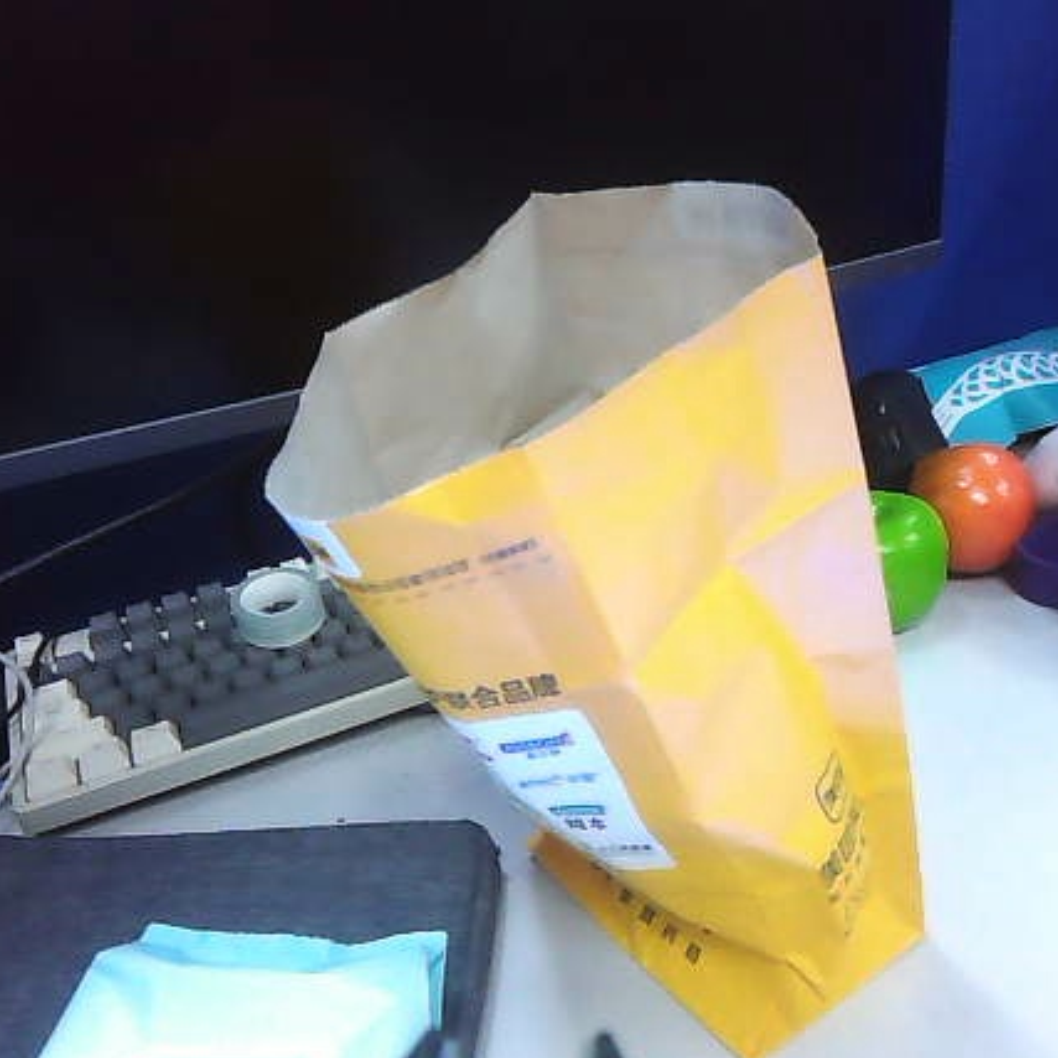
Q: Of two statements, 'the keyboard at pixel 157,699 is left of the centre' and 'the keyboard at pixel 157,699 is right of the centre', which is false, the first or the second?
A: The second.
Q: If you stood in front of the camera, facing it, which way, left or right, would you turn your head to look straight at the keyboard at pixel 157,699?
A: Right.
